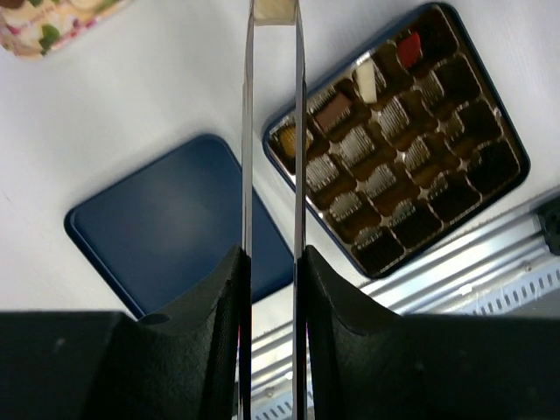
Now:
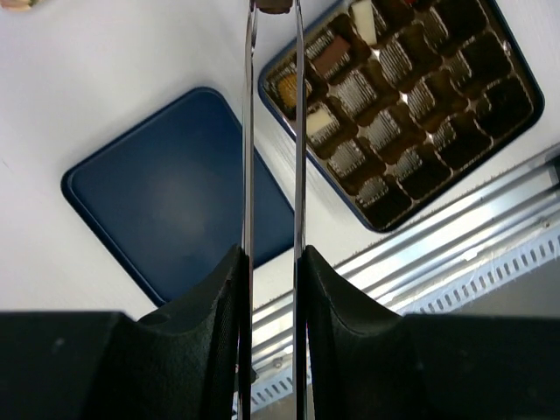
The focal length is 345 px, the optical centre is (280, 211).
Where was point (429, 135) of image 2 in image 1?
[423, 190]
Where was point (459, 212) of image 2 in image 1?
[448, 254]
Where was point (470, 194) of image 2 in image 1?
[459, 237]
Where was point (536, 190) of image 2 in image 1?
[521, 235]
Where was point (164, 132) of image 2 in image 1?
[167, 175]
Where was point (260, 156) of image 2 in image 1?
[259, 198]
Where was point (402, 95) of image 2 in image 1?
[400, 154]
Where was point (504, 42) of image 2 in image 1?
[495, 109]
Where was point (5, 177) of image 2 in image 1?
[8, 212]
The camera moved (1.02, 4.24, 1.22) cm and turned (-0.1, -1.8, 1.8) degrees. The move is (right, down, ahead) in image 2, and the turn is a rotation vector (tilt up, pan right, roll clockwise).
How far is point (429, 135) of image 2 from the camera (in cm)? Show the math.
Same point in image 1: (423, 190)
Lens distortion: small
Corrected for the turn = (423, 190) rotated by (0.1, 1.8, -1.8) degrees = (435, 184)
Shift in y = 184 - 135 = 49 px
Pixels from centre = 184 - 211 = -27 px
Depth = (focal length · move down - pixels from centre · move ahead) / shift = (345 · 4.24 - (-27) · 1.22) / 49 = (1462.8 - (-32.94)) / 49 = 1495.74 / 49 = 30.5 cm
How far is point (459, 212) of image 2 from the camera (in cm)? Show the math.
Same point in image 1: (448, 254)
Lens distortion: small
Corrected for the turn = (448, 254) rotated by (0.1, 1.8, -1.8) degrees = (463, 249)
Shift in y = 249 - 212 = 37 px
Pixels from centre = 249 - 211 = 38 px
Depth = (focal length · move down - pixels from centre · move ahead) / shift = (345 · 4.24 - 38 · 1.22) / 37 = (1462.8 - 46.36) / 37 = 1416.44 / 37 = 38.3 cm
